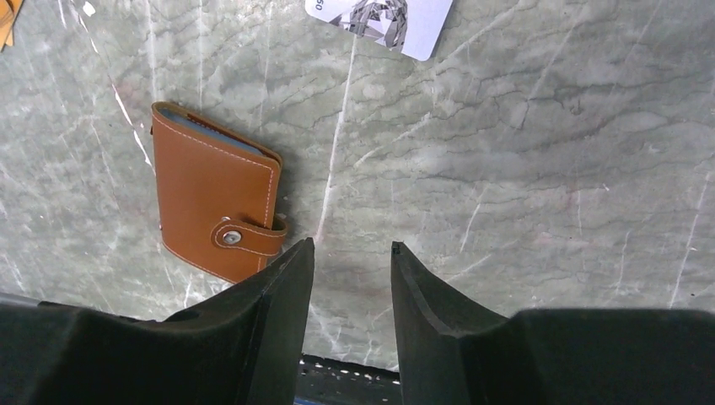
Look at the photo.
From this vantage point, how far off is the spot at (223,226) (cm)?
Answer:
Approx. 19.8 cm.
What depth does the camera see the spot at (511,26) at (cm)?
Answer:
Approx. 13.3 cm.
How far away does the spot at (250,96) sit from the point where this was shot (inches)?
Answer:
Approx. 7.2 in.
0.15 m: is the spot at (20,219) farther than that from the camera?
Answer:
Yes.
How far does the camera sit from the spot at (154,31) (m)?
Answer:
Approx. 0.179 m.
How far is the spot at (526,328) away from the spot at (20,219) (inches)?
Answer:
Approx. 16.7 in.
